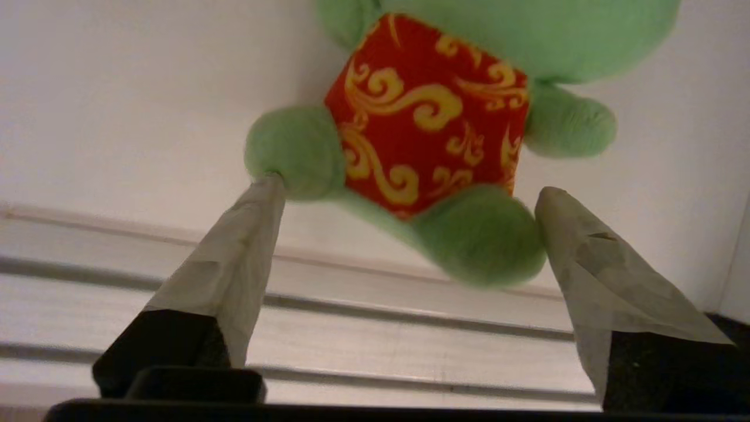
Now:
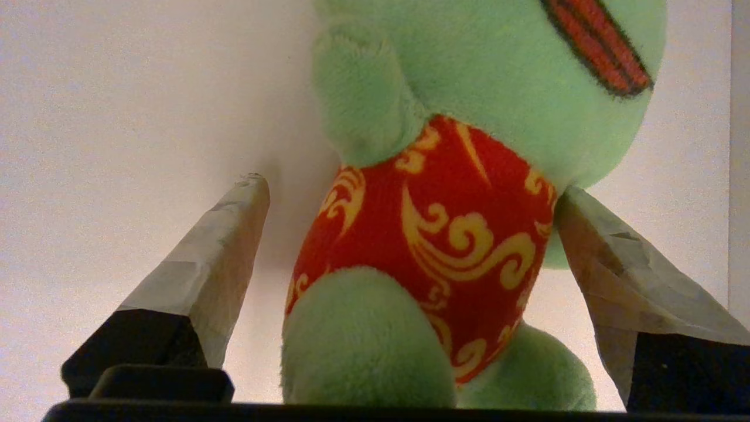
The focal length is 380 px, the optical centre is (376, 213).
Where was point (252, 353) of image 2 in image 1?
hidden
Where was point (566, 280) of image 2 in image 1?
[604, 174]
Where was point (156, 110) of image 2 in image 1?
out of view
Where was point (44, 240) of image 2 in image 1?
[234, 77]
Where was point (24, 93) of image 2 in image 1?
out of view
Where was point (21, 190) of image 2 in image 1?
[222, 39]
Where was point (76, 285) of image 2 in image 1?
[252, 113]
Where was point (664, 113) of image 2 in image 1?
[720, 48]
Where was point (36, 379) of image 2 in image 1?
[224, 173]
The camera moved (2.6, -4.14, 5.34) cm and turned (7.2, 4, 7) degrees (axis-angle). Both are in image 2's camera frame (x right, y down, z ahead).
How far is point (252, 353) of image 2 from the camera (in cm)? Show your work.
Match in image 1: hidden, so can't triangulate
Depth ≈ 14.2 cm
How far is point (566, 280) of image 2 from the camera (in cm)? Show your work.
Match in image 1: (604, 174)
Lens distortion: small
Without the rotation = (604, 174) rotated by (-7.2, -4, -7) degrees = (564, 198)
Disparity in y = 198 - 280 = -82 px
Pixels from centre = 198 - 213 = -15 px
Depth = (focal length × move down - pixels from centre × move ahead) / disparity = (380 × (-4.14) - (-15) × 5.34) / (-82) = (-1573.2 - (-80.1)) / (-82) = -1493.1 / (-82) = 18.2 cm
